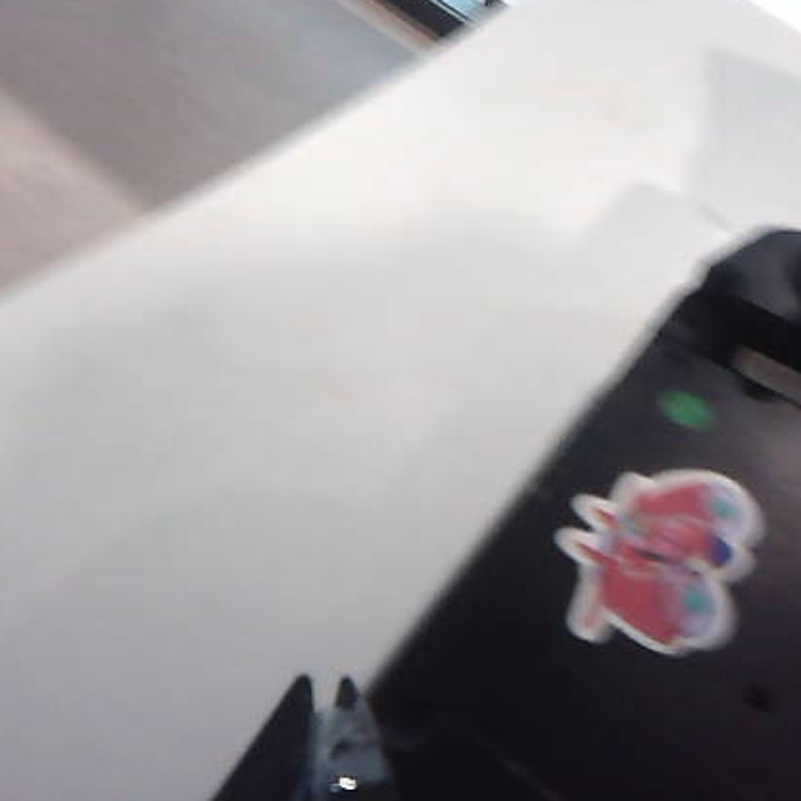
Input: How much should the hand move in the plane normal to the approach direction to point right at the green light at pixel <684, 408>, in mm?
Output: Aligning the claw with the green light at pixel <684, 408> in the gripper's frame takes 74 mm to the right and 29 mm down.
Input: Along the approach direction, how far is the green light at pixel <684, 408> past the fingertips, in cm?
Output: Approx. 10.9 cm.
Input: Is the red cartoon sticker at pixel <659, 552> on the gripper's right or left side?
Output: The red cartoon sticker at pixel <659, 552>? right.
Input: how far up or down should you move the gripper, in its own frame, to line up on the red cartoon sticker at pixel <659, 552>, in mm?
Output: For the arm to point straight at the red cartoon sticker at pixel <659, 552>, its up/down shift in the tool frame is 41 mm down.
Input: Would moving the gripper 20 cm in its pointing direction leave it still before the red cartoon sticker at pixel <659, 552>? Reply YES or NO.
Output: NO
